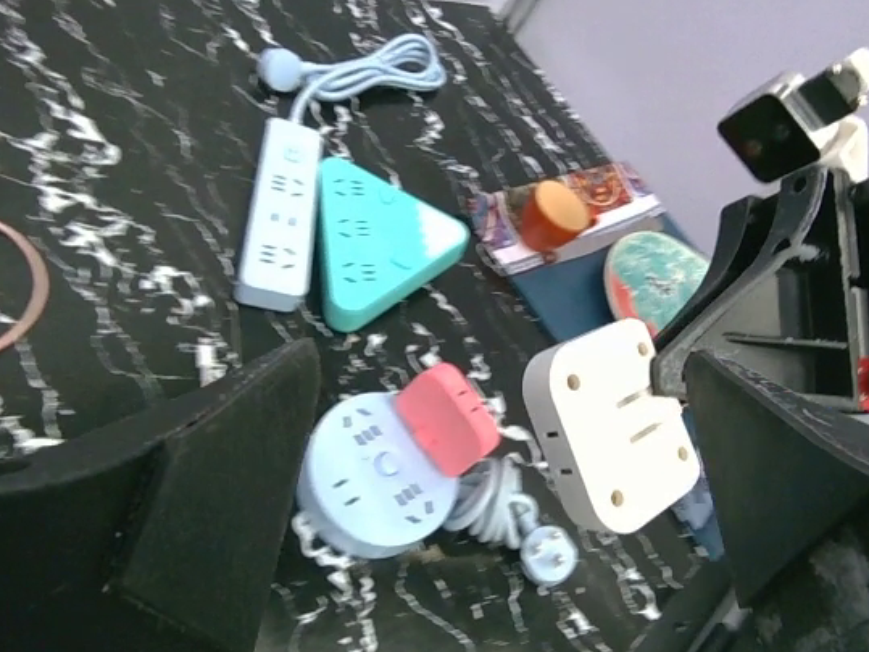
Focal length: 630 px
(1) If the wrist turned the camera away from the white power strip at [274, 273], would it be turning right or left?
Solution: right
(2) If you kept only the pixel columns with index below width / 2, would the white power strip still be visible?
Solution: yes
